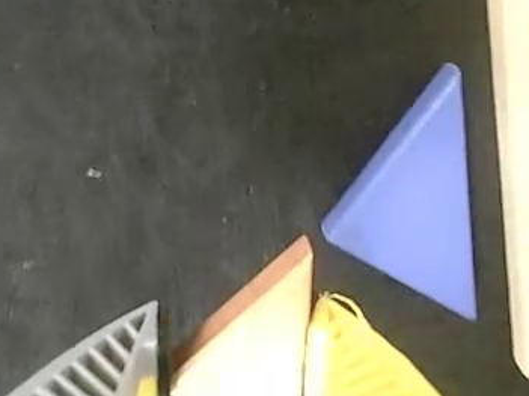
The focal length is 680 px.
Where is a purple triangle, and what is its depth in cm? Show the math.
Location: (415, 211)
Edges: (339, 199), (469, 191)
Size in the image = sqrt((469 - 339)**2 + (199 - 191)**2) = 130 px
Actual size ~ 2.9 cm
Depth = focal length * actual size / size in the image = 680 * 2.9 / 130 = 15.2 cm
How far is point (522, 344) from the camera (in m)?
0.18
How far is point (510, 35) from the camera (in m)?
0.14
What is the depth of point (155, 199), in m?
0.16
